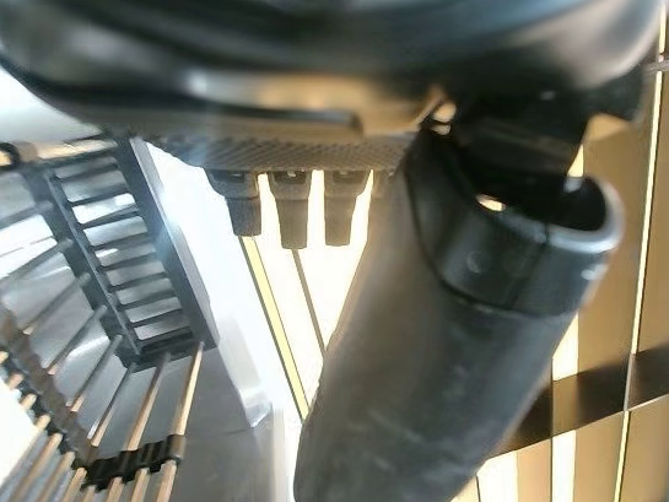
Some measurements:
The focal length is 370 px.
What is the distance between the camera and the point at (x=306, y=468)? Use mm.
78 millimetres
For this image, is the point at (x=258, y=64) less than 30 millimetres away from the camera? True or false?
false
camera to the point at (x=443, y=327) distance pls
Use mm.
52 millimetres
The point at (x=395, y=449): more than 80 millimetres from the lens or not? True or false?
false
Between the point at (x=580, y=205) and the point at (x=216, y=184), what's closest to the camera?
the point at (x=580, y=205)
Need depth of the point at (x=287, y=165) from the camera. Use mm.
88 millimetres
